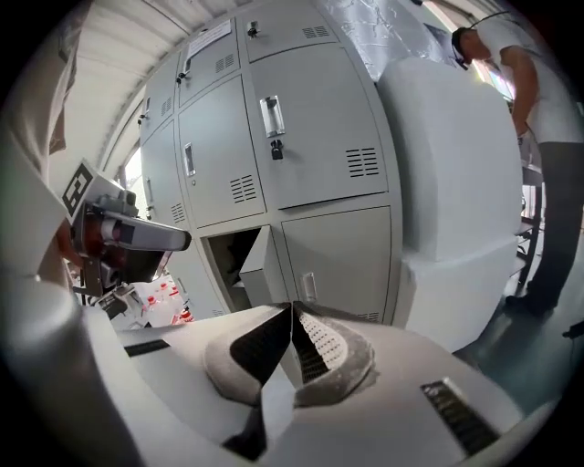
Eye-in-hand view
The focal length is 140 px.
Measured from the camera, the point at [267, 169] is 307 millimeters away.
Measured from the camera, the point at [297, 233] is 335 millimeters away.
Measured from the camera, the point at [189, 254] is 444 millimeters away.
Measured from the camera, the point at [387, 280] is 323 millimeters away.
Measured from the camera, the point at [368, 143] is 245 millimeters away.
